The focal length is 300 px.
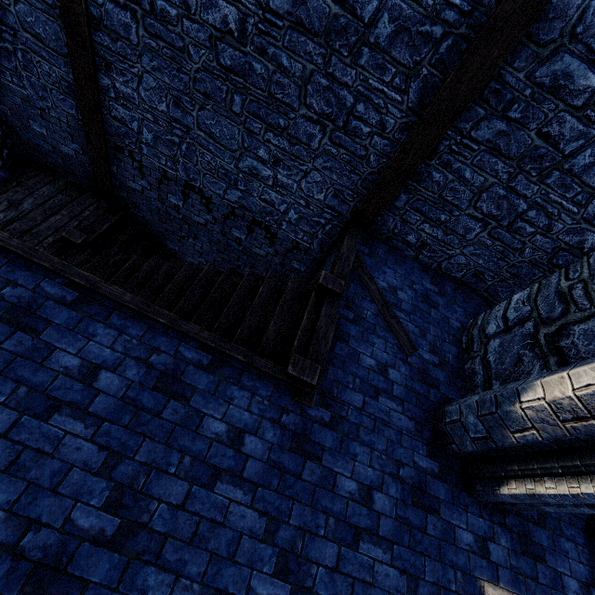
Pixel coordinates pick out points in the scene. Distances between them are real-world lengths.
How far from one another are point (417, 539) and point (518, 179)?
15.4 ft

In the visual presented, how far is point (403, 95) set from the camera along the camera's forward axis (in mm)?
3881

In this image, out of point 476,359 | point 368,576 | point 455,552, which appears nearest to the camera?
point 368,576

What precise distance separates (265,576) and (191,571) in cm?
61

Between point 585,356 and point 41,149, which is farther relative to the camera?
point 41,149

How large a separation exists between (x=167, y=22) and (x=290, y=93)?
188 cm

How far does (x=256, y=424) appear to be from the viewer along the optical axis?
3066 mm

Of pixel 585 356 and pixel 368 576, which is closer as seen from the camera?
pixel 368 576

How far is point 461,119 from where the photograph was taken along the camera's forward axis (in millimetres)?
3885

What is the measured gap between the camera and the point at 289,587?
2.49m

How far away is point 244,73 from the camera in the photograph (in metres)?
4.24

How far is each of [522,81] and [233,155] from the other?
4135mm

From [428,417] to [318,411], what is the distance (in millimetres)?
1587

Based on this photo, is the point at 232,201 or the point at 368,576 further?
the point at 232,201

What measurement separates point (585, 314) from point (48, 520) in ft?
17.7

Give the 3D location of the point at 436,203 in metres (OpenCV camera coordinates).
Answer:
(2.24, -1.52, 4.79)

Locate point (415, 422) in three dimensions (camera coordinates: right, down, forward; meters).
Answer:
(1.50, 1.59, 3.79)

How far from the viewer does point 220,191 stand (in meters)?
5.87

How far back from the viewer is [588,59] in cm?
317

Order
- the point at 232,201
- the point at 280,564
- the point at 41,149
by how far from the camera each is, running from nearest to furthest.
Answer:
the point at 280,564, the point at 232,201, the point at 41,149

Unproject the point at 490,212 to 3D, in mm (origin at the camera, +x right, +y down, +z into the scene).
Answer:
(3009, -1327, 4641)

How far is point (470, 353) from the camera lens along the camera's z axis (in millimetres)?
4652

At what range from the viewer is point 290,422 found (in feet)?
10.5
